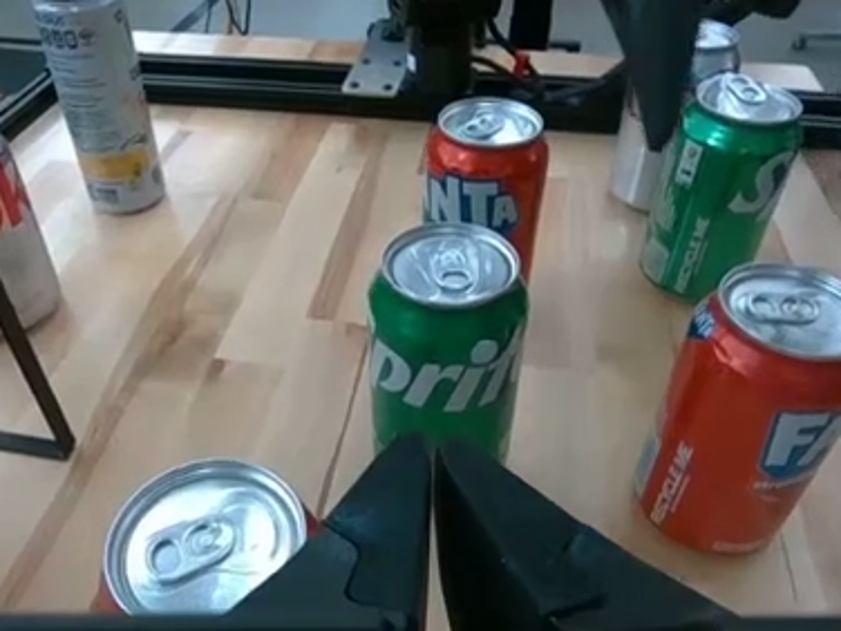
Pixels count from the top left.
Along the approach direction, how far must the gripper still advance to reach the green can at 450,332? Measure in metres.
Roughly 0.160m ahead of the tips.
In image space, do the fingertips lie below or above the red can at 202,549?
The fingertips appear above the red can at 202,549 in the picture.
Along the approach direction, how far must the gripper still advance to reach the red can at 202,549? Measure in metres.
Roughly 0.066m ahead of the tips.
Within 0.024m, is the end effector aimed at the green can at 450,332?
no
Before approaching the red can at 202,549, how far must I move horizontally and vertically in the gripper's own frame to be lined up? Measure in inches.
It's 2.1in to the left and 2.5in down.
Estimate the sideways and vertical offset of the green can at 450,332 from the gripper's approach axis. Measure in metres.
Move 0.022m to the right and 0.036m down.
